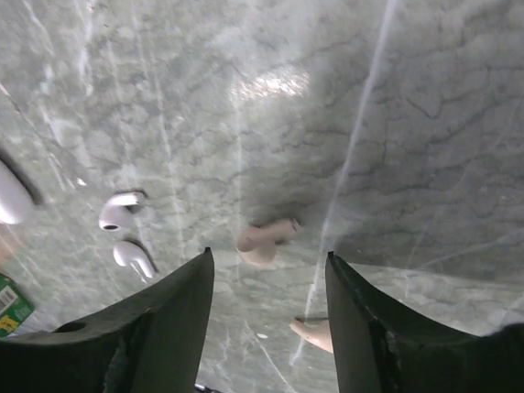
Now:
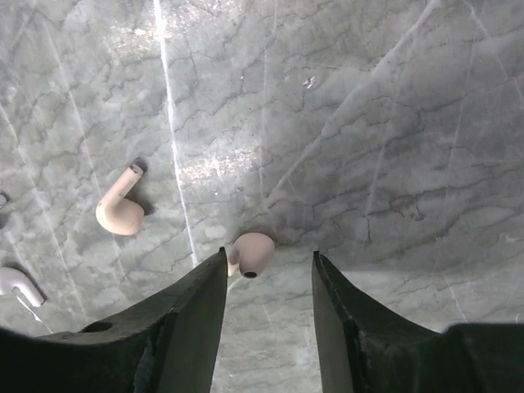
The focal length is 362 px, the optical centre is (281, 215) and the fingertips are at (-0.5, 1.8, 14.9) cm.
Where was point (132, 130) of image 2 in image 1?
[292, 182]
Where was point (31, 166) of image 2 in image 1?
[177, 179]
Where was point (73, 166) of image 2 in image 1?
[219, 191]
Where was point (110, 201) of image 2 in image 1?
[256, 239]
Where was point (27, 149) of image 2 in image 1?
[177, 166]
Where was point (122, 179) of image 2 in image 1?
[276, 227]
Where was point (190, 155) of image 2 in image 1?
[345, 217]
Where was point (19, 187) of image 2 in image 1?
[159, 191]
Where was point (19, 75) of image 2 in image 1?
[191, 109]
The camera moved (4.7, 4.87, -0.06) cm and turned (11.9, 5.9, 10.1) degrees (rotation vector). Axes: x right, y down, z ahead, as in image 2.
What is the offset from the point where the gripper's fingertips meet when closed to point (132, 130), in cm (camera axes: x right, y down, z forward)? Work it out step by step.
In image 1: (292, 182)
Lens distortion: small
Corrected for the turn = (292, 182) rotated by (-11.9, -5.9, -10.1) degrees = (255, 259)
Disparity in y = 259 − 130 = 129 px
Pixels from centre = 259 − 215 = 44 px
Depth = (focal length × move down − pixels from centre × move ahead) / disparity = (362 × 4.87 − 44 × (-0.06)) / 129 = (1762.94 − (-2.64)) / 129 = 1765.58 / 129 = 13.7 cm
Right of the camera = (x − centre x) × depth / focal length = (132 − 281) × 13.7 / 362 = -5.6 cm
Down from the camera = (y − centre y) × depth / focal length = (130 − 215) × 13.7 / 362 = -3.2 cm
Offset = (right, down, depth) − fingertips = (-5.6, -3.2, 13.7) − (-0.5, 1.8, 14.9) = (-5.1, -5.0, -1.2) cm
If I closed now, would that point be between the fingertips? no
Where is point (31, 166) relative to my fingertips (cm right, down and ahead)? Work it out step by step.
In image 1: (177, 179)
Lens distortion: small
Corrected for the turn = (177, 179) rotated by (-11.9, -5.9, -10.1) degrees = (136, 277)
Disparity in y = 277 − 166 = 111 px
Pixels from centre = 277 − 215 = 62 px
Depth = (focal length × move down − pixels from centre × move ahead) / disparity = (362 × 4.87 − 62 × (-0.06)) / 111 = (1762.94 − (-3.72)) / 111 = 1766.66 / 111 = 15.9 cm
Right of the camera = (x − centre x) × depth / focal length = (31 − 281) × 15.9 / 362 = -11.0 cm
Down from the camera = (y − centre y) × depth / focal length = (166 − 215) × 15.9 / 362 = -2.2 cm
Offset = (right, down, depth) − fingertips = (-11.0, -2.2, 15.9) − (-0.5, 1.8, 14.9) = (-10.5, -4.0, 1.0) cm
If I closed now, would that point be between the fingertips? no
